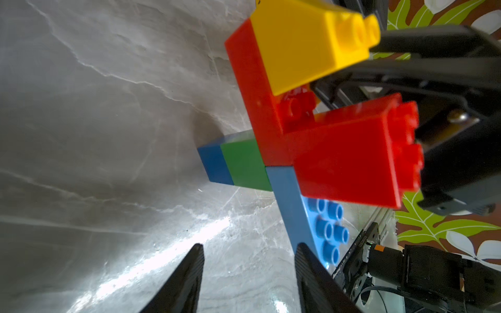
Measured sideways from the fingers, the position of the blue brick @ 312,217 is 1.4 in to the right.
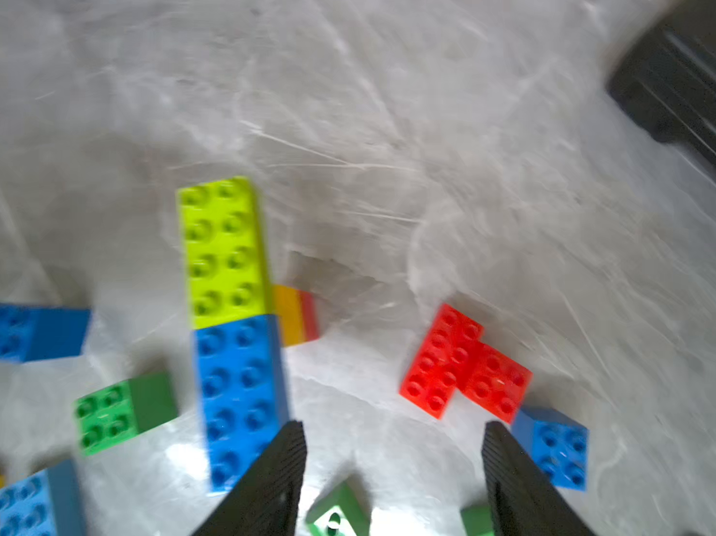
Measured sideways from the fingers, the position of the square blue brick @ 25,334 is 9.0 in to the left.
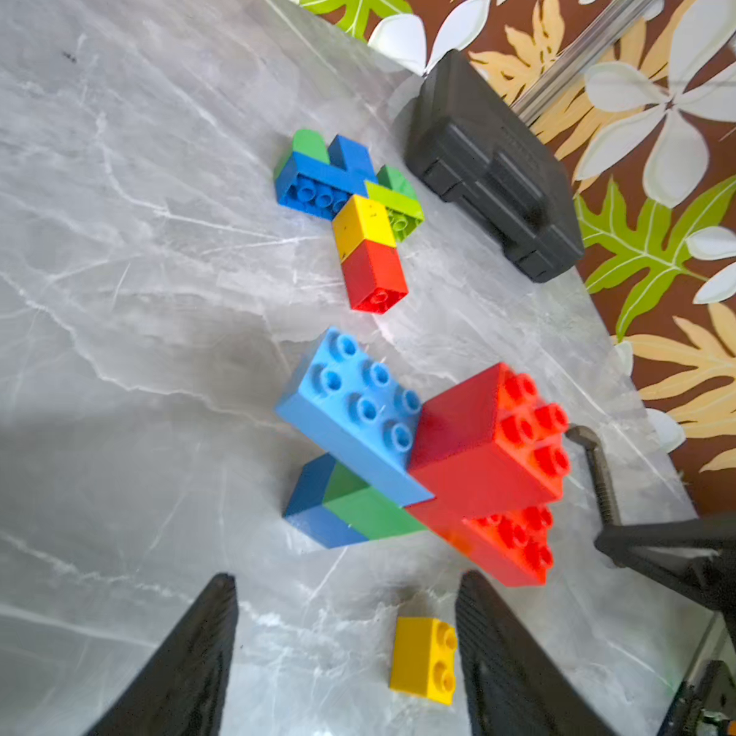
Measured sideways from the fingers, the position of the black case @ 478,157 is 5.3 in to the right.
